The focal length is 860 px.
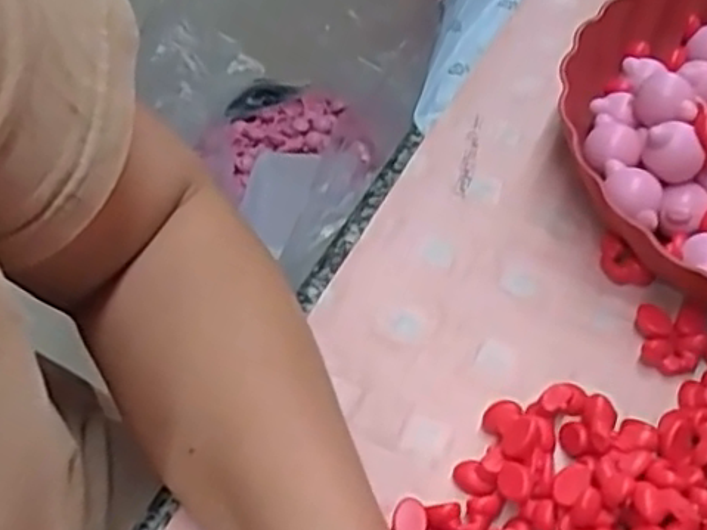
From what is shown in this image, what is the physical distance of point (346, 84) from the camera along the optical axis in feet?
4.301

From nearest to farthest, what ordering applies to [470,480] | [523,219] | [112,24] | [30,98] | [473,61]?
[30,98], [112,24], [470,480], [523,219], [473,61]

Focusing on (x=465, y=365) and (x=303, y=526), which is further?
(x=465, y=365)

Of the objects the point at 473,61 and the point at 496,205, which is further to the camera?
the point at 473,61

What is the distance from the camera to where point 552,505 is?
1.079 ft

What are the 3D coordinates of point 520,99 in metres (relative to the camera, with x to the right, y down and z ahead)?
(0.094, -0.093, 0.473)

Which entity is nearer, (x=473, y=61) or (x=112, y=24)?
(x=112, y=24)

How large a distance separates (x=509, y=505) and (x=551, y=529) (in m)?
0.018

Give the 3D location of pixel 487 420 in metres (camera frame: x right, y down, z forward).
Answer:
(0.056, 0.064, 0.358)

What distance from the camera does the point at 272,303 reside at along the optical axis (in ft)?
1.103

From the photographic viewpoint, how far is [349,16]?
50.12 inches

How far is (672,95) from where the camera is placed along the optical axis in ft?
1.333

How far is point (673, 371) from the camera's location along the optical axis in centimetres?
37.0

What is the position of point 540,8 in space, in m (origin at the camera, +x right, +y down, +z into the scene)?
(0.118, -0.161, 0.525)

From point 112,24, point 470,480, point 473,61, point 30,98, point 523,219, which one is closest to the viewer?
point 30,98

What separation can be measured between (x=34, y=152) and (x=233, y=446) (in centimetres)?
11.5

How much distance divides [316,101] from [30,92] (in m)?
1.064

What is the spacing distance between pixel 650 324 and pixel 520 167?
115 mm

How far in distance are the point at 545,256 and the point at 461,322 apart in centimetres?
5.8

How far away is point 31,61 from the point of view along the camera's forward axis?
0.263 metres

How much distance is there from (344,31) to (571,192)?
36.19 inches

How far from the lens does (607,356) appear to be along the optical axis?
38.0 centimetres

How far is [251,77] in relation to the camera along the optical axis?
1.426 meters
